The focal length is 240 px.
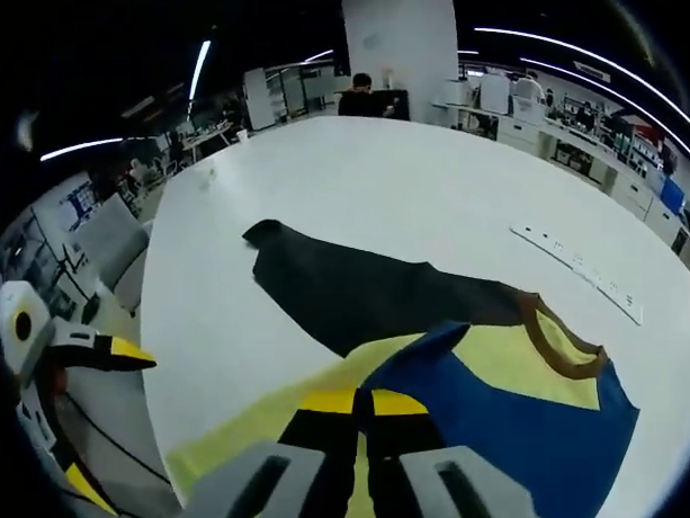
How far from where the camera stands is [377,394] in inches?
3.64

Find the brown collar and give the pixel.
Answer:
[561, 337]

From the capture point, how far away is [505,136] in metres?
1.509

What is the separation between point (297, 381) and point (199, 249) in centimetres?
33.6

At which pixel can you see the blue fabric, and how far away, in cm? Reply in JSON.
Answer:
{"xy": [527, 427], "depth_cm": 11.6}

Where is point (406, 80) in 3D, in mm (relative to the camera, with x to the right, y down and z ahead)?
(594, -1859, 1883)

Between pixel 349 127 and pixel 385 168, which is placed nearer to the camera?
pixel 385 168

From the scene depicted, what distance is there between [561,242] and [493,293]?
0.215 meters

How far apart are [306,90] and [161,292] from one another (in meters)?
6.270

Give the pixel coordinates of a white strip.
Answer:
(578,269)

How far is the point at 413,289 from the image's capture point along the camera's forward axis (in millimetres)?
251

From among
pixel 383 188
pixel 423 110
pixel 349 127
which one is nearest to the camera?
pixel 383 188

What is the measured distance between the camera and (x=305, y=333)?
9.24 inches

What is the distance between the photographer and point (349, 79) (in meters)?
2.415

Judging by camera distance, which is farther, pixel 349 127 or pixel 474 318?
pixel 349 127

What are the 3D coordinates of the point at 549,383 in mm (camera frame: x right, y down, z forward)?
(192, 113, 137)

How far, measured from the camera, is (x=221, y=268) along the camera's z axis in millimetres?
339

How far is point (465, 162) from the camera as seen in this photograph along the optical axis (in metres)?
0.543

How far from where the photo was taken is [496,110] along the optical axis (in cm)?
149.0

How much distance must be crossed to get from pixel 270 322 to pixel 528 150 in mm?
2228
